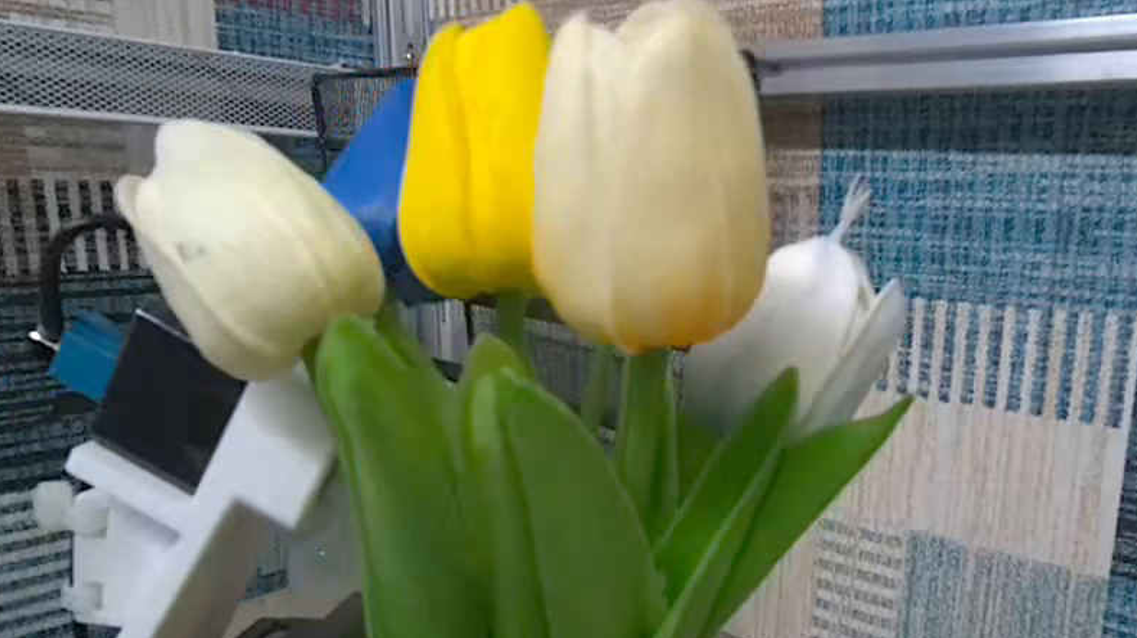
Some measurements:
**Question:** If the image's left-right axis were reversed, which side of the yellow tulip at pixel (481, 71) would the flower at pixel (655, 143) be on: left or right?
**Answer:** left

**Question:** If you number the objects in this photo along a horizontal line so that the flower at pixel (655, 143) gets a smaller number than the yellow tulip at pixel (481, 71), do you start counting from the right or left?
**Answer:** right

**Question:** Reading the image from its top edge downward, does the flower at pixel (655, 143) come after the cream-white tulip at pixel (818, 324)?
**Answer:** no

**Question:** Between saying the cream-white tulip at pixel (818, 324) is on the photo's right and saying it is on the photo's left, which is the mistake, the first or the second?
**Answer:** the second

